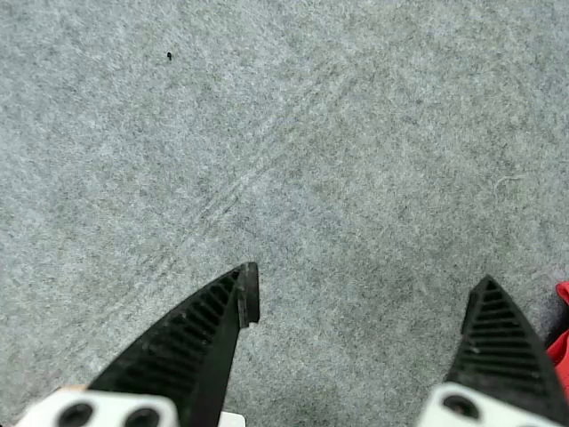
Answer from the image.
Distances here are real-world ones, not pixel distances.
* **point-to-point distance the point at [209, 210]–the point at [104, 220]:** 70 mm
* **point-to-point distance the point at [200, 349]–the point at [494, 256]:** 265 mm
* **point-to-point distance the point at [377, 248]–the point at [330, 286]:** 43 mm
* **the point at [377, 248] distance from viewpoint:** 287 mm
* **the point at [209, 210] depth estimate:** 278 mm
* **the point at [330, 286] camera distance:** 286 mm
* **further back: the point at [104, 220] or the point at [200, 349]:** The point at [104, 220]
